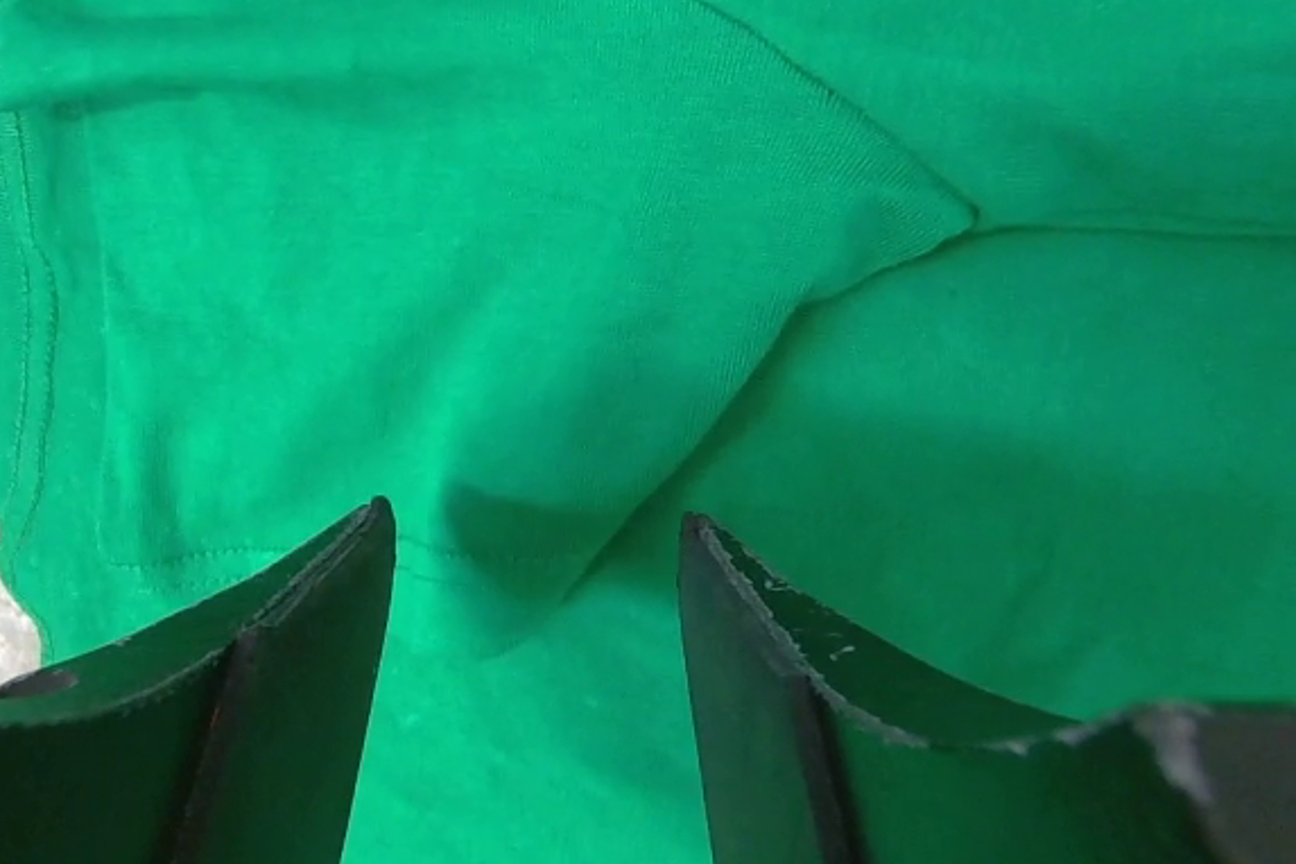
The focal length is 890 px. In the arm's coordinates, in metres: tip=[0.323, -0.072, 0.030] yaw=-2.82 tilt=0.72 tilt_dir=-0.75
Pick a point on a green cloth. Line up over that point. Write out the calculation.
Green cloth: at (840, 216)
Where the gripper would land: (567, 502)
Offset right in the picture ≈ 0.045 m
Offset up in the picture ≈ 0.053 m
Picture right, in the arm's axes = (cos(yaw), sin(yaw)) = (cos(-2.82), sin(-2.82)) = (-0.949, -0.316)
Picture up, in the arm's axes = (-sin(yaw), cos(yaw)) = (0.316, -0.949)
Move = offset right × picture right + offset up × picture up = 0.045 × (-0.949, -0.316) + 0.053 × (0.316, -0.949) = (-0.026, -0.065) m
Goal = tip + move = (0.323, -0.072) + (-0.026, -0.065) = (0.297, -0.137) m
Distance to move = √((-0.026)² + (-0.065)²) = 0.070 m
Lined up already (within 0.02 m)? 0.070 ≥ 0.02, so no
